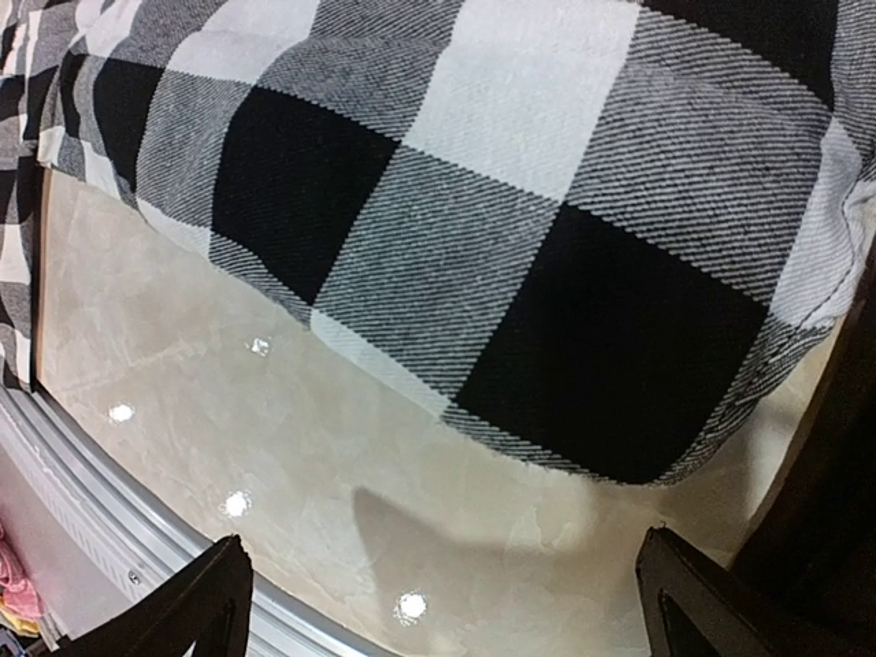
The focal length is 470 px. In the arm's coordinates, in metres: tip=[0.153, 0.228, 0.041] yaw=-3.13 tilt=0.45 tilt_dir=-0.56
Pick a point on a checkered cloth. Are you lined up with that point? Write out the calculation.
Checkered cloth: at (567, 218)
Going straight down, the gripper lands at: (488, 496)
Gap right in the picture ≈ 0.022 m
Gap up in the picture ≈ 0.072 m
Picture right, in the arm's axes = (cos(yaw), sin(yaw)) = (cos(-3.13), sin(-3.13)) = (-1.000, -0.012)
Picture up, in the arm's axes = (-sin(yaw), cos(yaw)) = (0.012, -1.000)
Move = gap right × picture right + gap up × picture up = 0.022 × (-1.000, -0.012) + 0.072 × (0.012, -1.000) = (-0.021, -0.072) m
Target = tip + move = (0.153, 0.228) + (-0.021, -0.072) = (0.132, 0.156) m
Distance to move = √((-0.021)² + (-0.072)²) = 0.075 m
Lined up (within 0.02 m)? 0.075 ≥ 0.02, so no
